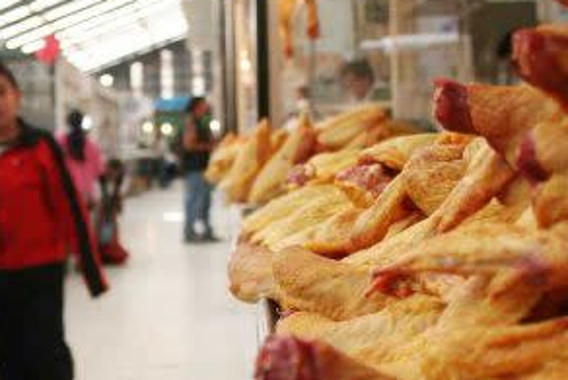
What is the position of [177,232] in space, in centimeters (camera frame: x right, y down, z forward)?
(-175, 71, 1501)

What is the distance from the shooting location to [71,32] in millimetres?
38518

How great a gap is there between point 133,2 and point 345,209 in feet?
122

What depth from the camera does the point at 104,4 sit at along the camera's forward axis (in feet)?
118

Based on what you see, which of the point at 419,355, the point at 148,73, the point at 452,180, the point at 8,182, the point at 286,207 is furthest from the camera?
the point at 148,73

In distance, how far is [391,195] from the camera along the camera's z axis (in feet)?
4.83

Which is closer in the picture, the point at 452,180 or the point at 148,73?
the point at 452,180

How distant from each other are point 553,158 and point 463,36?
12.0 feet

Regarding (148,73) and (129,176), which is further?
(148,73)

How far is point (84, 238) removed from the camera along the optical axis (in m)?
4.25

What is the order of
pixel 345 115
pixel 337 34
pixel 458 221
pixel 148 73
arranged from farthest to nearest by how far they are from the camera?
pixel 148 73
pixel 337 34
pixel 345 115
pixel 458 221

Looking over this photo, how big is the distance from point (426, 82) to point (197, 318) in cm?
402

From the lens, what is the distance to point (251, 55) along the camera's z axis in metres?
5.78

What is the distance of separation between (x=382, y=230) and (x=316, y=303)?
0.32m

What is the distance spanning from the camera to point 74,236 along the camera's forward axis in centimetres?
420

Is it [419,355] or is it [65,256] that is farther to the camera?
[65,256]

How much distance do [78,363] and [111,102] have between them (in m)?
16.8

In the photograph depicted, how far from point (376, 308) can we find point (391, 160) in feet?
2.18

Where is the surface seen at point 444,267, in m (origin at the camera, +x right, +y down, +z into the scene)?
(0.15, 0.07, 0.87)

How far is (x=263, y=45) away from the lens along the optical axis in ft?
17.8

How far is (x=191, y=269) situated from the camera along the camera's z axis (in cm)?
1060

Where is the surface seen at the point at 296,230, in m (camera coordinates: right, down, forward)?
(0.02, 0.08, 1.85)

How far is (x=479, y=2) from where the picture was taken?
171 inches
